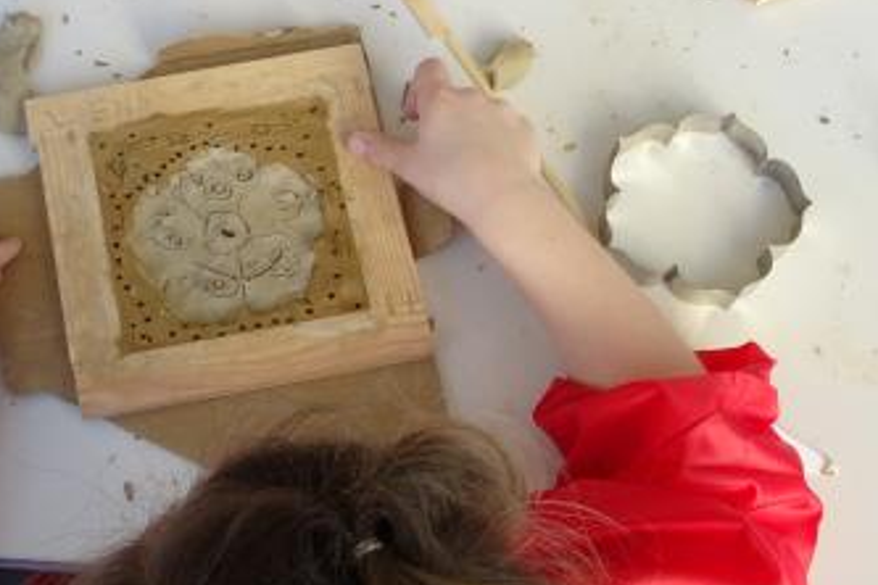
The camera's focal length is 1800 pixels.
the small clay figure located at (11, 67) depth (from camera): 1061 mm
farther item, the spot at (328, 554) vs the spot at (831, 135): the spot at (831, 135)
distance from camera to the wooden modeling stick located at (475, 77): 1059 mm
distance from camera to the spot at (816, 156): 1038 mm
